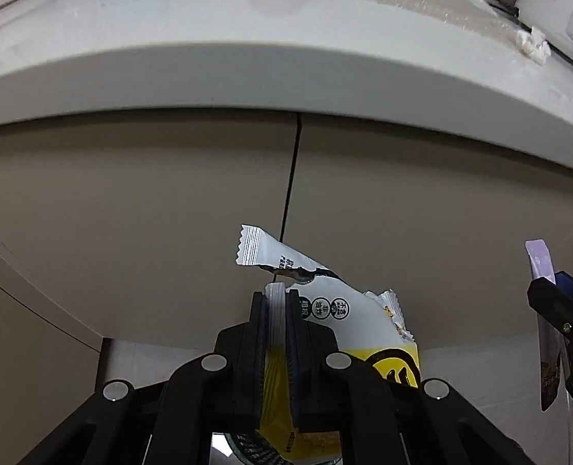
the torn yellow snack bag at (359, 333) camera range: 13.2 cm
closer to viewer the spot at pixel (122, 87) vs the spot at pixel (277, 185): the spot at pixel (122, 87)
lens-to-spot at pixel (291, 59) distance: 13.1 cm
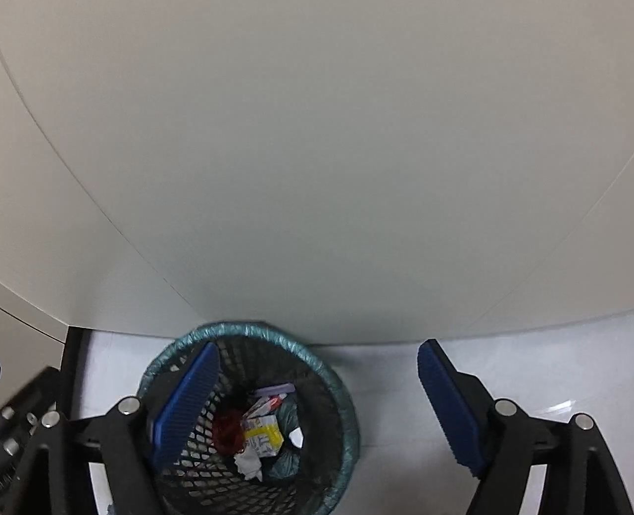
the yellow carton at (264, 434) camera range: 45.6 cm
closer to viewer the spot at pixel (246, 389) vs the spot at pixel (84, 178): the spot at pixel (84, 178)
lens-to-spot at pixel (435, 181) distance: 16.8 cm
